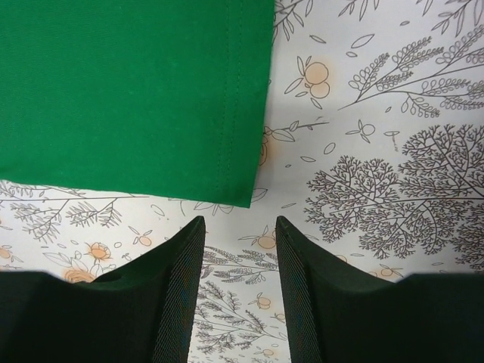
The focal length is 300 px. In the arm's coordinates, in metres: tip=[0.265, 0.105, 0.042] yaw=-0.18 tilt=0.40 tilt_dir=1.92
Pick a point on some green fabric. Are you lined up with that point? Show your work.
Green fabric: at (130, 96)
Spot straight below the gripper: (250, 193)
Offset right in the picture ≈ -0.065 m
Offset up in the picture ≈ 0.053 m
Picture right, in the arm's axes = (cos(yaw), sin(yaw)) = (cos(-0.18), sin(-0.18)) = (0.984, -0.179)
Picture up, in the arm's axes = (-sin(yaw), cos(yaw)) = (0.179, 0.984)
Move = offset right × picture right + offset up × picture up = -0.065 × (0.984, -0.179) + 0.053 × (0.179, 0.984) = (-0.054, 0.064) m
Target = tip + move = (0.265, 0.105) + (-0.054, 0.064) = (0.211, 0.169) m
Distance to move = √((-0.054)² + 0.064²) = 0.084 m
Lined up (within 0.02 m)? 0.084 ≥ 0.02, so no
